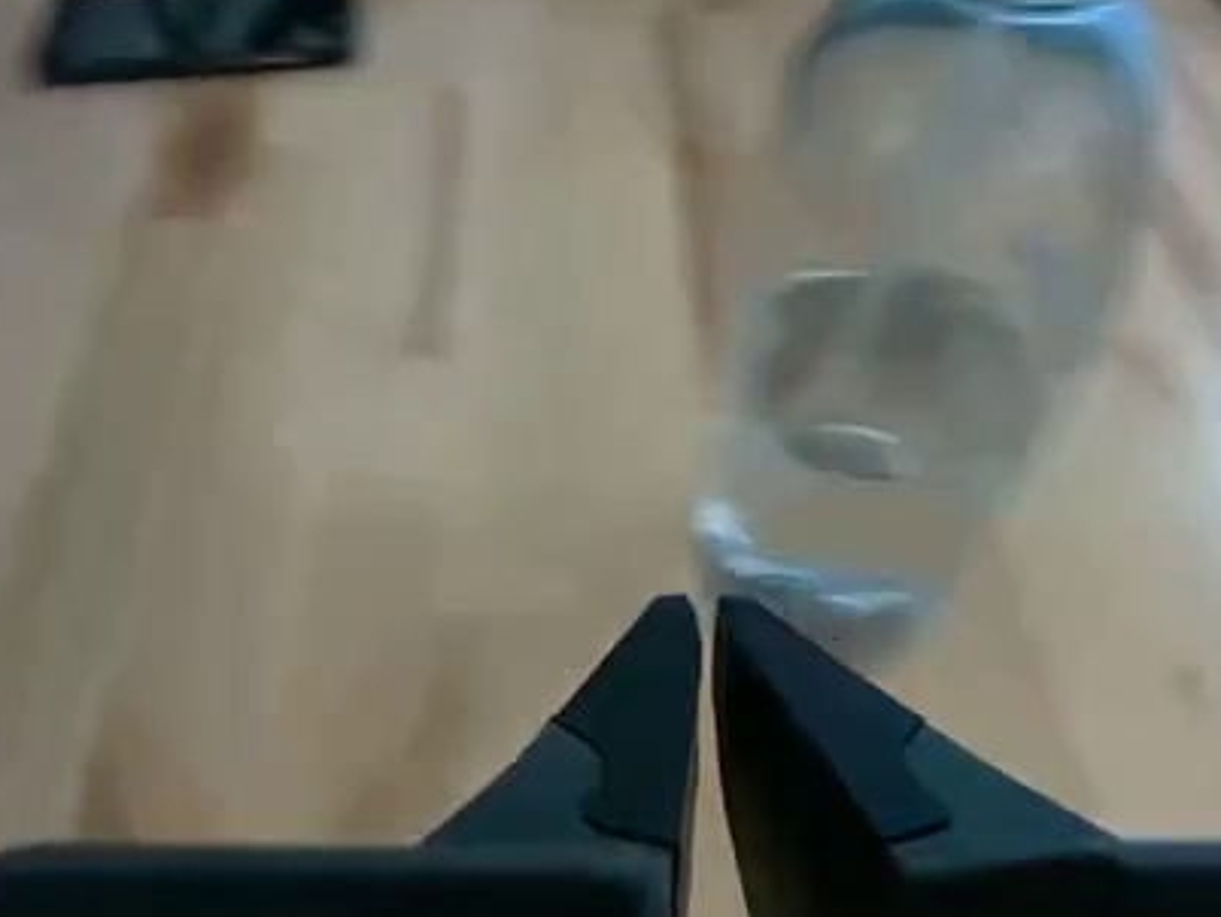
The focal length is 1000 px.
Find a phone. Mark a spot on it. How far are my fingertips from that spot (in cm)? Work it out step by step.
Where the fingertips would meet: pixel (728, 651), depth ≈ 10.9 cm
Phone: pixel (195, 28), depth ≈ 48.1 cm
Forward = object depth - fingertip depth = 48.1 - 10.9 = 37.2 cm
Right of the fingertips ≈ -22.3 cm
Down from the fingertips ≈ -24.0 cm
Total distance = √(forward² + right² + down²) = √(37.2² + (-22.3)² + (-24.0)²) = 49.6 cm
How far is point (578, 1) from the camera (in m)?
0.512
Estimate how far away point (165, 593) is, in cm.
30.2
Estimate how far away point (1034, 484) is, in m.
0.337
